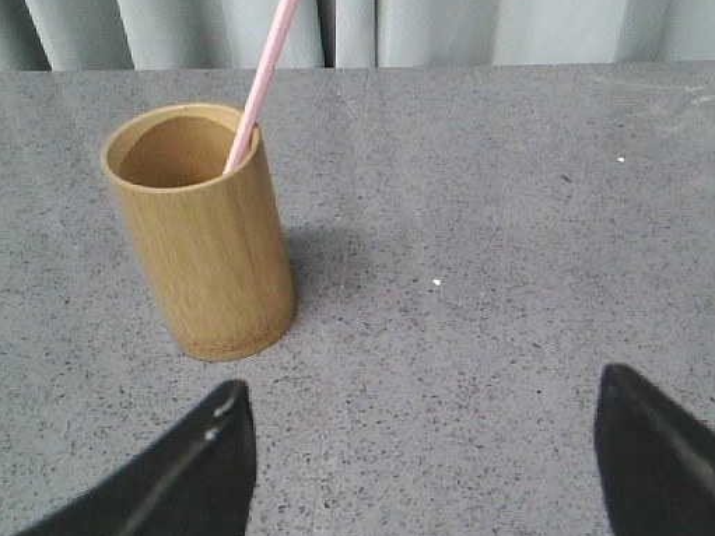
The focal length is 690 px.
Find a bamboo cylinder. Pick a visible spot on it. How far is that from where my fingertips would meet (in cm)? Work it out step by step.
Where the fingertips would meet: pixel (437, 424), depth: about 11.7 cm
Bamboo cylinder: pixel (204, 227), depth: about 33.9 cm
Ahead = object depth - fingertip depth = 33.9 - 11.7 = 22.2 cm
Right of the fingertips: about -10.8 cm
Down from the fingertips: about -3.6 cm
Straight-line distance = sqrt(ahead^2 + right^2 + down^2) = sqrt(22.2^2 + (-10.8)^2 + (-3.6)^2) = 24.9 cm
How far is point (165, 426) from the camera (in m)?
0.376
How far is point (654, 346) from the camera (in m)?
0.415
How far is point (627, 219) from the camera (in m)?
0.505
